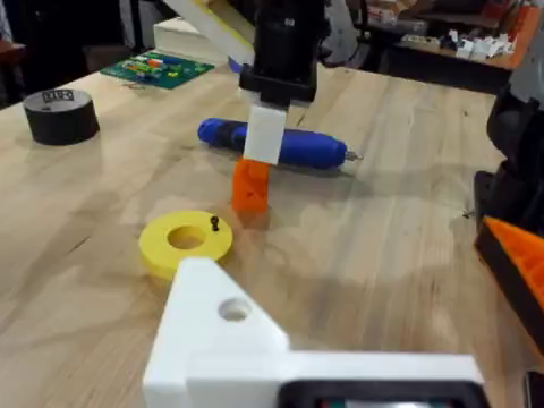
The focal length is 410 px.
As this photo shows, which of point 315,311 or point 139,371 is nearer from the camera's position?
point 139,371

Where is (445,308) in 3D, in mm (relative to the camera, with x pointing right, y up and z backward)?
(160, -96, -372)

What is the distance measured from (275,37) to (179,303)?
0.812 ft

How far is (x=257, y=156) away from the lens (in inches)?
14.35

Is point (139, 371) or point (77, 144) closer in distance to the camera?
point (139, 371)

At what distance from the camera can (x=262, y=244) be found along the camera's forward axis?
1.415 ft

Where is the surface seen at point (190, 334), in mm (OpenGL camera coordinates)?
(-24, -39, -123)

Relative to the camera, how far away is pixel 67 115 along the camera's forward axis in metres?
0.56

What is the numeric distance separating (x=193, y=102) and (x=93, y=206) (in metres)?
0.32

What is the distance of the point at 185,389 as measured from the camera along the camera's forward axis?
4.23 inches

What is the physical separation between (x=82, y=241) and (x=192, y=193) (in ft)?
0.44

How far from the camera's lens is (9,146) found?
1.853ft

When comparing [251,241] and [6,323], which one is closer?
[6,323]

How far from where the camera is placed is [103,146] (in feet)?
1.90

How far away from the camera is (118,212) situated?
460 mm

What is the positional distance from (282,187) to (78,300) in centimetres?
26.4

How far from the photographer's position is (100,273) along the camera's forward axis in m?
0.38

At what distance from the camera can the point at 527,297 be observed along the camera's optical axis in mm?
166

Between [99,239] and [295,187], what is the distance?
234 millimetres

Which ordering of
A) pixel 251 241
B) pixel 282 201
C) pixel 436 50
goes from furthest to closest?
1. pixel 436 50
2. pixel 282 201
3. pixel 251 241

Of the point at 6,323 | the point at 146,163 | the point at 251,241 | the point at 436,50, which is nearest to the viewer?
the point at 6,323

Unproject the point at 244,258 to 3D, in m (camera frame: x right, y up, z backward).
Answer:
(-0.027, -0.055, -0.412)

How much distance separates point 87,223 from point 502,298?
42.3 centimetres
